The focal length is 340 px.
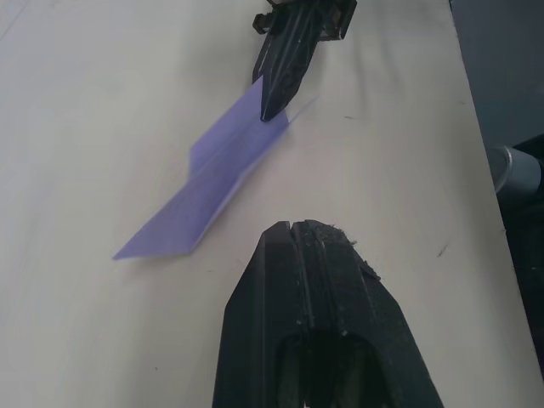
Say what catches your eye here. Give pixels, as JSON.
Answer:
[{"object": "plane", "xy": [212, 178]}]

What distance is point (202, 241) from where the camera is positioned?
0.202 metres

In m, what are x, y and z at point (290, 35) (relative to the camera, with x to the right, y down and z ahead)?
(0.011, -0.101, 0.199)

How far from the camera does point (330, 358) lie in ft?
0.192

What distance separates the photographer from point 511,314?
7.17 inches

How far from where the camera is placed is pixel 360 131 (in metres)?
0.245

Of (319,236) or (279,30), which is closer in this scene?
(319,236)

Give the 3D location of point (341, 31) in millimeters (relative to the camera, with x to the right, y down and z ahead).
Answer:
(44, -110, 212)

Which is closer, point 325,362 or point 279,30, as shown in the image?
point 325,362

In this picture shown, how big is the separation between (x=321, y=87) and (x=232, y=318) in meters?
0.235

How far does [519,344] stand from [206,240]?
0.592 ft

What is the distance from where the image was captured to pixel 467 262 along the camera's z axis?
197 millimetres

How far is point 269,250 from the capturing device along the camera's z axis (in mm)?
72

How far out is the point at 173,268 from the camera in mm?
197

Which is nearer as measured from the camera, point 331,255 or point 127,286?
point 331,255

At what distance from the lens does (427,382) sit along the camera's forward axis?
0.054 metres

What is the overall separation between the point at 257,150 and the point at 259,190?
26mm

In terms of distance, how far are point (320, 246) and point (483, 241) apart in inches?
6.99
